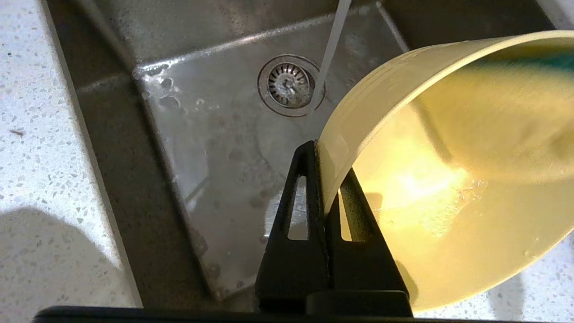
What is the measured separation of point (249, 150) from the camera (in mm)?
468

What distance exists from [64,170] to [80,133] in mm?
30

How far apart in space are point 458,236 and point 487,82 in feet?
0.244

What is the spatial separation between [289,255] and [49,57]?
27.7 cm

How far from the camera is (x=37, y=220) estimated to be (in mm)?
207

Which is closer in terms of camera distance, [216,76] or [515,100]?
[515,100]

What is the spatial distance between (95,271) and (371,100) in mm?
217

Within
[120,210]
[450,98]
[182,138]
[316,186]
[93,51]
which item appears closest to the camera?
[316,186]

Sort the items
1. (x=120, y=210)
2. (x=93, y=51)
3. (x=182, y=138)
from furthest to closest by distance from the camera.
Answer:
1. (x=182, y=138)
2. (x=93, y=51)
3. (x=120, y=210)

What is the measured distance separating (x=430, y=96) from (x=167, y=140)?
0.400 m

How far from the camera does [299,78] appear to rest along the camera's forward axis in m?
0.509

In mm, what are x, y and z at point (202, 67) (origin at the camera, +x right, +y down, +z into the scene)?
(-143, -168, 483)

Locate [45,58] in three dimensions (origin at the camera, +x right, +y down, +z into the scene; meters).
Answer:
(-0.200, -0.091, 0.238)

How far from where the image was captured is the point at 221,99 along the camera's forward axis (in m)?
0.478

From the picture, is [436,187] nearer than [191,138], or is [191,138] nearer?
[436,187]

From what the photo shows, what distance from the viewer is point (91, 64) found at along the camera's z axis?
0.971 feet

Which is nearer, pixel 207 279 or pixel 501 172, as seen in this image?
pixel 501 172

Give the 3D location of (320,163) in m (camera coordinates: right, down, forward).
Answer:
(0.012, -0.002, 0.113)

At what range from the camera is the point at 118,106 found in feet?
1.097

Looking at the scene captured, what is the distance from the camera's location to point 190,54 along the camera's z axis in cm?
47.5

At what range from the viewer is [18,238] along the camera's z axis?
8.01 inches

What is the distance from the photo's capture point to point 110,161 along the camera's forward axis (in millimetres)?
252

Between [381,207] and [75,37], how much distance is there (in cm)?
32.4
